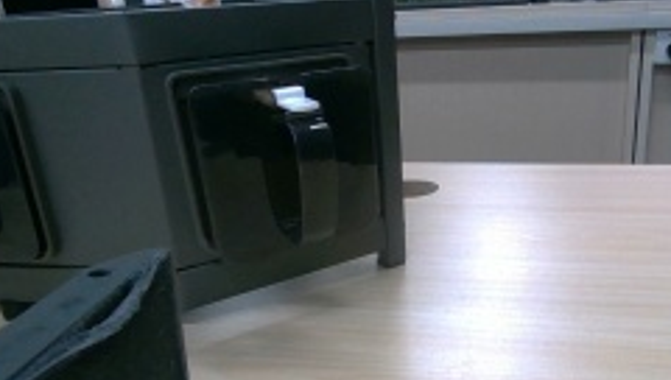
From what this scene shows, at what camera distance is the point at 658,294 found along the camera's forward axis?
258mm

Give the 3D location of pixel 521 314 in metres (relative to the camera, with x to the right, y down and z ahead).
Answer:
(0.081, 0.054, 0.254)

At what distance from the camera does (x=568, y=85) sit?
1524mm

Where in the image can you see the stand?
[107,127]

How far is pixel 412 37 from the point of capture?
5.441 feet

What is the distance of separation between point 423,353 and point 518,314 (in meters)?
0.051

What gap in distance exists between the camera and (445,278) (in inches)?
11.73

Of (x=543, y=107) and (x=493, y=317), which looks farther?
(x=543, y=107)

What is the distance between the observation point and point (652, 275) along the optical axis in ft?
0.916

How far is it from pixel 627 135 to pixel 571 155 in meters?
0.150

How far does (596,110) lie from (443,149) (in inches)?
17.16

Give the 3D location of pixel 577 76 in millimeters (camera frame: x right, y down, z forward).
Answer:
(621, -291, 1509)

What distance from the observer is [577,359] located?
0.217 metres

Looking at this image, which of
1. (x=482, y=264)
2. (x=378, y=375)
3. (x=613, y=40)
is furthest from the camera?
(x=613, y=40)

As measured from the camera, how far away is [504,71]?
158.9 cm

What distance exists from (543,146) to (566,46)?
26.8cm

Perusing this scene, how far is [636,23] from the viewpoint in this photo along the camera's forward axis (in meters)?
1.393

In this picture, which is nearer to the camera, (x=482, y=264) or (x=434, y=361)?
(x=434, y=361)
